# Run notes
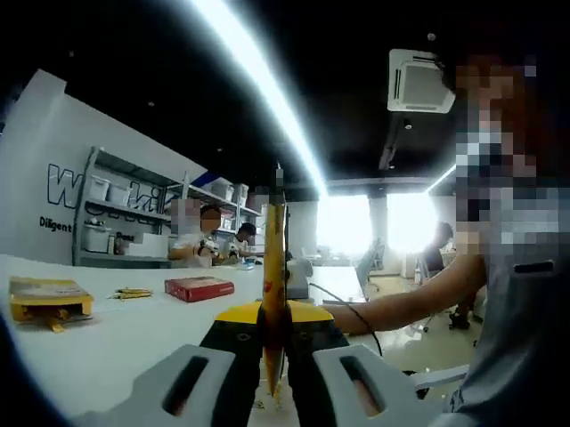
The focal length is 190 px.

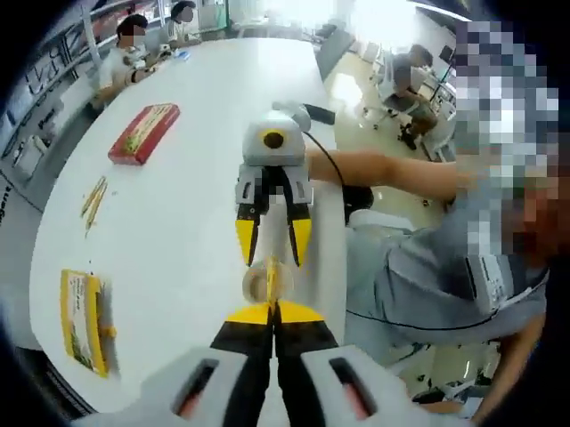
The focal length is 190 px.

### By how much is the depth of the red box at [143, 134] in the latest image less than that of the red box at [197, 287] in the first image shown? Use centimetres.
15.0

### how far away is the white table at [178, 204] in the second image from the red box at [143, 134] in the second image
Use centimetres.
29.0

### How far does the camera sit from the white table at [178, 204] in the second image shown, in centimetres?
37.2

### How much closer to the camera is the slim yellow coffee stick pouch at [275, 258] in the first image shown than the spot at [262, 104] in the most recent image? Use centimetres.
45.3

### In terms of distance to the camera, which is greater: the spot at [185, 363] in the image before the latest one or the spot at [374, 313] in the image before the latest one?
spot at [374, 313] in the image before the latest one

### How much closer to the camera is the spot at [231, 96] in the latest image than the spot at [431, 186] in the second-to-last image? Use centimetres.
337.8

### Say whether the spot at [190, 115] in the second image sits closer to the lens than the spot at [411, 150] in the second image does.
yes

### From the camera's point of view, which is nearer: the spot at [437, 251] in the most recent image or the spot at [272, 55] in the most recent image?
spot at [437, 251] in the most recent image

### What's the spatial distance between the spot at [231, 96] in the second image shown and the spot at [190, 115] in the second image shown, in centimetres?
17.0

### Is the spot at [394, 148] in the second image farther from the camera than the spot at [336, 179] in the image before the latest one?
no

